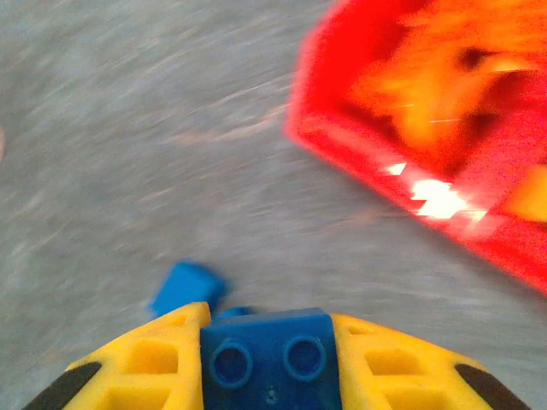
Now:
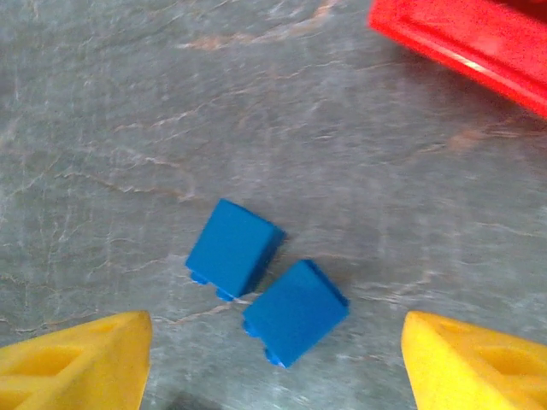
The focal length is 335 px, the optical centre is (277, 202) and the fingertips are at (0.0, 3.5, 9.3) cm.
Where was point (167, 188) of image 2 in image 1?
[147, 248]
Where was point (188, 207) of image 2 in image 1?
[160, 263]
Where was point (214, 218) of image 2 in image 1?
[174, 273]
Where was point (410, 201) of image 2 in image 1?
[323, 263]
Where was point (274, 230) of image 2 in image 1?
[217, 284]
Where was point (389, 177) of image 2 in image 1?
[308, 244]
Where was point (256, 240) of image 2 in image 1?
[204, 291]
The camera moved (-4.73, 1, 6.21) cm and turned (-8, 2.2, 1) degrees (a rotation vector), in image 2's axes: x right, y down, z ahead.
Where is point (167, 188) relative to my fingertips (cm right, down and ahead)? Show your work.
Match in image 1: (147, 248)
Lens distortion: small
Corrected for the turn = (147, 248) rotated by (8, -2.2, -1) degrees = (134, 204)
Shift in x = 134 - 167 = -33 px
Pixels from centre = 134 - 277 = -143 px
Depth = (focal length * move right - pixels from centre * move ahead) / shift = (335 * (-4.73) - (-143) * 6.21) / (-33) = (-1584.55 - (-888.03)) / (-33) = -696.52 / (-33) = 21.1 cm
Right of the camera = (x - centre x) * depth / focal length = (167 - 277) * 21.1 / 335 = -6.9 cm
Down from the camera = (y - centre y) * depth / focal length = (188 - 202) * 21.1 / 335 = -0.9 cm
From the fingertips = (right, down, depth) - fingertips = (-6.9, -0.9, 21.1) - (0.0, 3.5, 9.3) = (-6.9, -4.4, 11.8) cm
Between the fingers? no
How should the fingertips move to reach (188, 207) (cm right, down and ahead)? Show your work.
Match in image 1: (160, 263)
Lens distortion: small
Corrected for the turn = (160, 263) rotated by (8, -2.2, -1) degrees = (148, 218)
Shift in x = 148 - 188 = -40 px
Pixels from centre = 148 - 277 = -129 px
Depth = (focal length * move right - pixels from centre * move ahead) / shift = (335 * (-4.73) - (-129) * 6.21) / (-40) = (-1584.55 - (-801.09)) / (-40) = -783.46 / (-40) = 19.6 cm
Right of the camera = (x - centre x) * depth / focal length = (188 - 277) * 19.6 / 335 = -5.2 cm
Down from the camera = (y - centre y) * depth / focal length = (207 - 202) * 19.6 / 335 = 0.3 cm
From the fingertips = (right, down, depth) - fingertips = (-5.2, 0.3, 19.6) - (0.0, 3.5, 9.3) = (-5.2, -3.2, 10.3) cm
Between the fingers? no
